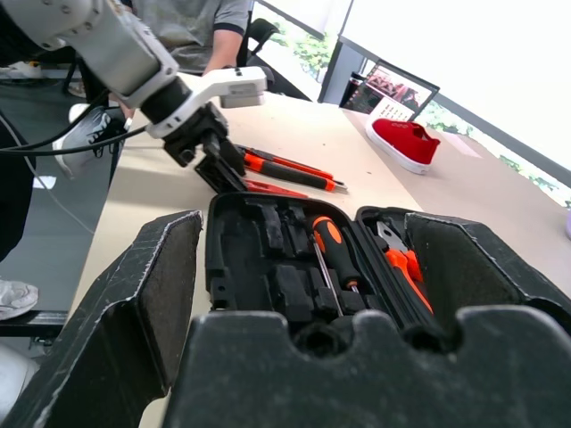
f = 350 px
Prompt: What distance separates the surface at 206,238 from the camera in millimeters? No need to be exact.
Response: That's 288 mm.

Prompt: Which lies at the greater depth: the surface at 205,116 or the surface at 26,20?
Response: The more distant is the surface at 205,116.

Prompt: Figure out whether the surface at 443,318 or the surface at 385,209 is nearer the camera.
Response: The surface at 443,318, I think.

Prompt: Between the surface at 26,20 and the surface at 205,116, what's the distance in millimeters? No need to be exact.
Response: Estimated: 145 mm.

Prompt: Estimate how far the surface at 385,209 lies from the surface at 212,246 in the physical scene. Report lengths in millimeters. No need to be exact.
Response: Somewhere around 203 mm.

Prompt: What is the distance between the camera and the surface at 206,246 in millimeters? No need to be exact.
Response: It's about 280 mm away.

